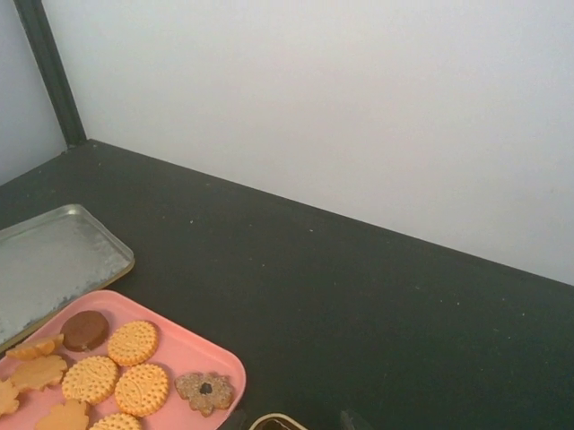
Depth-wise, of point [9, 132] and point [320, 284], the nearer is point [320, 284].
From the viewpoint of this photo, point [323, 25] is 0.453 meters away.
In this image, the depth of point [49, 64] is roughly 0.679 meters.
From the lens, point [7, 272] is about 0.463 meters away.
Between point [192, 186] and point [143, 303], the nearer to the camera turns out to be point [143, 303].
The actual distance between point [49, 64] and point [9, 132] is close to 0.137 meters.
